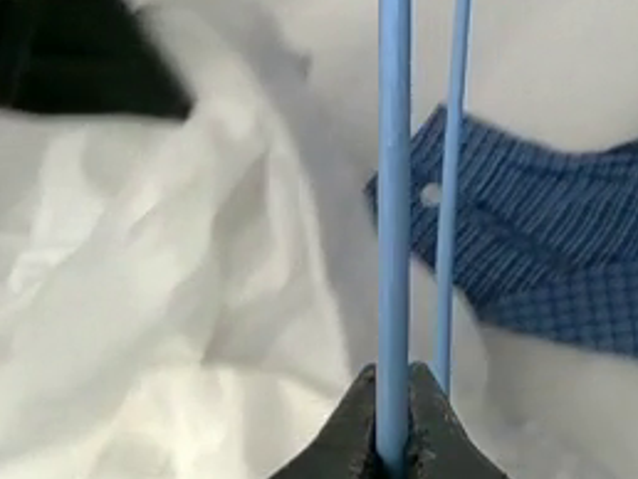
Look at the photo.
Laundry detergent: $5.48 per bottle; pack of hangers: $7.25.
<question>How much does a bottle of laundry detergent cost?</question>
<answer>A bottle of laundry detergent costs $5.48.</answer>
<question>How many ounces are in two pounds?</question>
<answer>There are 32 ounces in two pounds.</answer>
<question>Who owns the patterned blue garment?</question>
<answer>The photo doesn't show who owns it, so I can't tell.</answer>
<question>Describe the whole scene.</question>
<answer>Rumpled white fabric covers the left side, with something black in the upper left corner. On the right, part of a blue patterned garment with a white button lies on a pale surface. Two light blue rods run down from the top in front of everything, and a dark grey part of the gripper shows at the bottom.</answer>
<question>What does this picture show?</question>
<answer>It shows a close view past two light blue rods of crumpled white cloth and a blue patterned garment on a pale surface.</answer>
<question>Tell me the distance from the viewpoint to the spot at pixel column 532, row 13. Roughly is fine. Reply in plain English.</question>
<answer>In camera coordinates, the spot at pixel column 532, row 13 has a depth of 57 centimeters.</answer>
